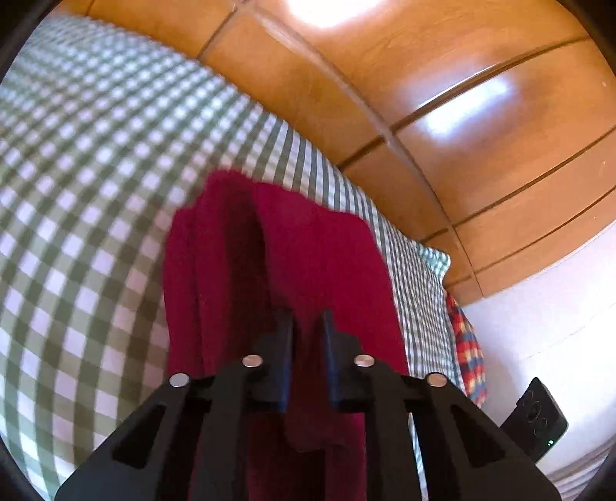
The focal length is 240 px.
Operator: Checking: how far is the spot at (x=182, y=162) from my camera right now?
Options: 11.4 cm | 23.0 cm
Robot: 23.0 cm
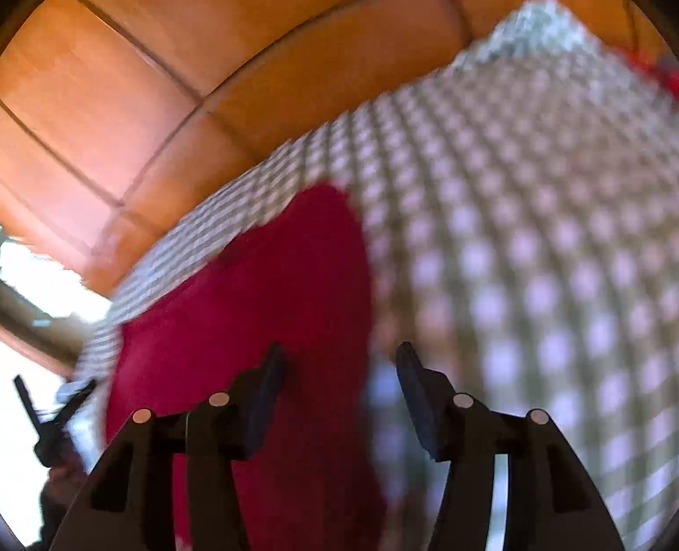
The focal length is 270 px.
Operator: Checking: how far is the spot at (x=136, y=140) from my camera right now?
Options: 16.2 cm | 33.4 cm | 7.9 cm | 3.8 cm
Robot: 33.4 cm
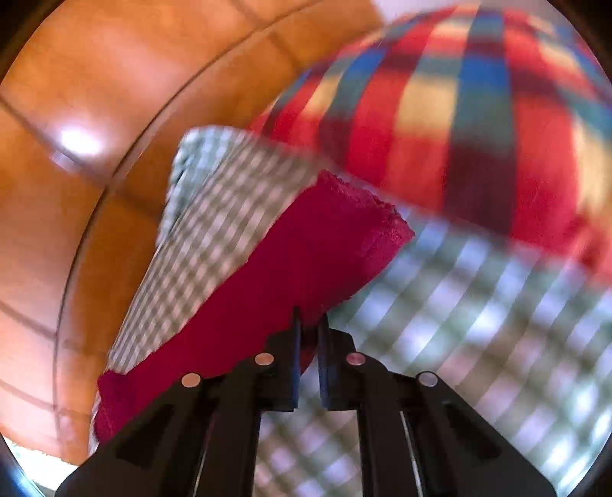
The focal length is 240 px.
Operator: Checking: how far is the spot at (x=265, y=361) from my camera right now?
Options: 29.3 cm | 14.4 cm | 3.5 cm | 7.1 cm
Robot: 7.1 cm
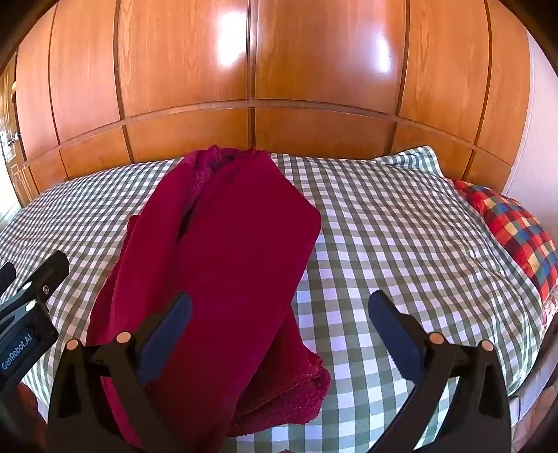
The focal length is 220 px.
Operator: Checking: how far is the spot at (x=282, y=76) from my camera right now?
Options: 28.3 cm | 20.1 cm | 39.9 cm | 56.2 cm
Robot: 39.9 cm
